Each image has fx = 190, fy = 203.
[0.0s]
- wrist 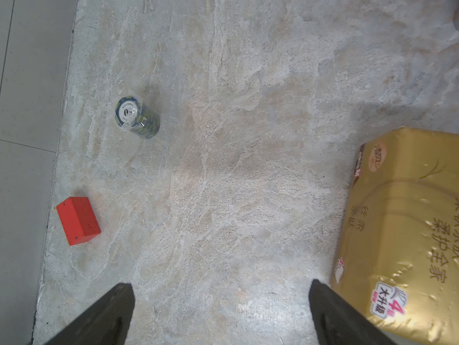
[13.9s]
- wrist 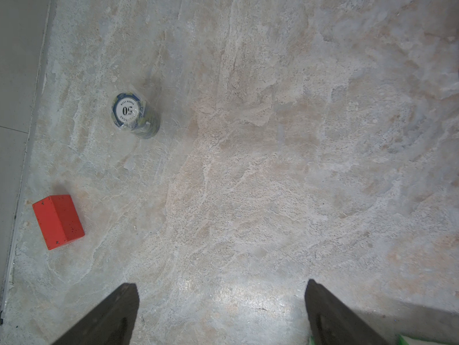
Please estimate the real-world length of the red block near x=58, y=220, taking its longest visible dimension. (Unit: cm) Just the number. 5.8
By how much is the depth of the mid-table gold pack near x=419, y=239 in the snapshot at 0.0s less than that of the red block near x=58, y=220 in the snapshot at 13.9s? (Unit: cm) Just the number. 8.9
